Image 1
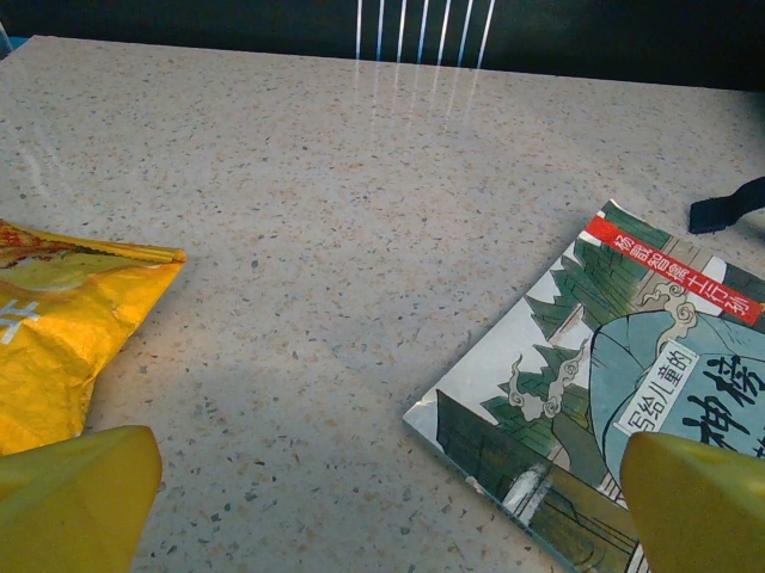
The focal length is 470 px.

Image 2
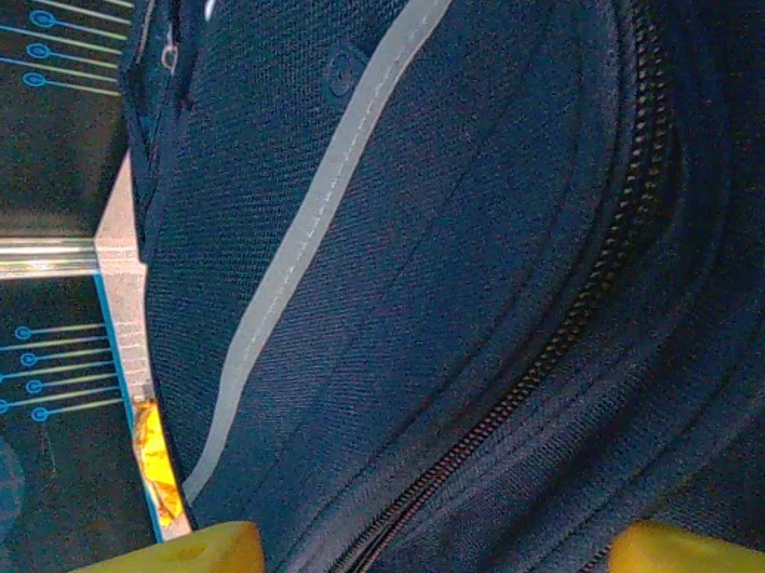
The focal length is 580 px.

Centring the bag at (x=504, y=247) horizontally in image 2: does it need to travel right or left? left
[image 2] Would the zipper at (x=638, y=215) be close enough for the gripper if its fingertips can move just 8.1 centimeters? yes
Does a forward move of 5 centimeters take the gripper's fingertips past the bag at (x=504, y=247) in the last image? yes
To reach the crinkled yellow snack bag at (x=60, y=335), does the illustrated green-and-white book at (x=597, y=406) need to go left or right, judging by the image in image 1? left
